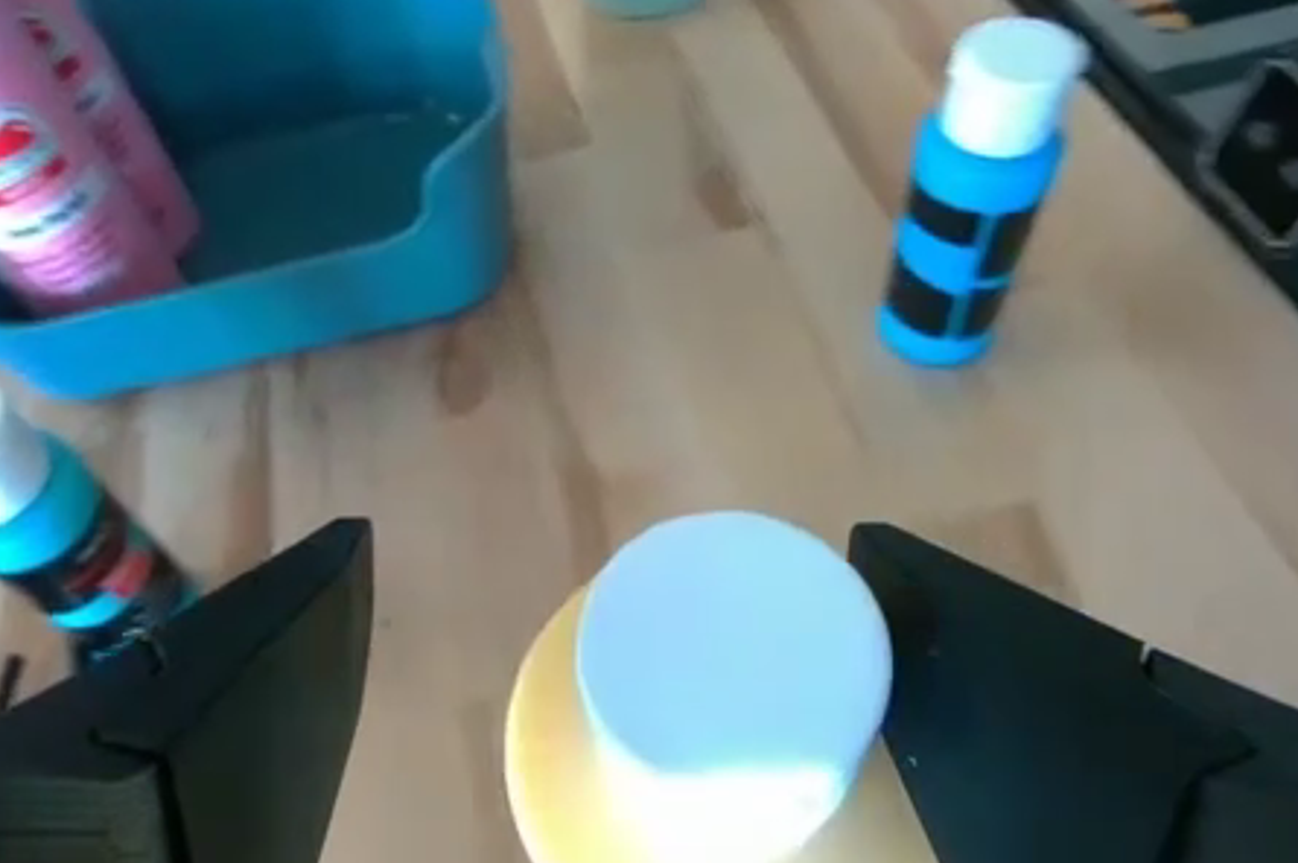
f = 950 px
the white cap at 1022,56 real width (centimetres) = 2.7
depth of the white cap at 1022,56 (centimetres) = 21.4
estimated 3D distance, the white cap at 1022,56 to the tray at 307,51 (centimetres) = 25.8
